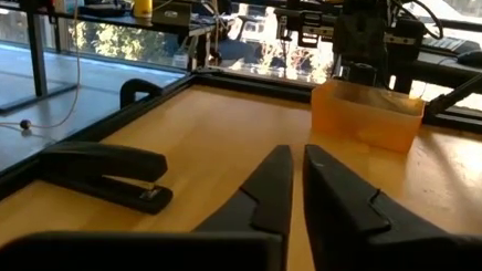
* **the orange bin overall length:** 17.8 centimeters
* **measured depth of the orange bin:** 59.1 centimeters
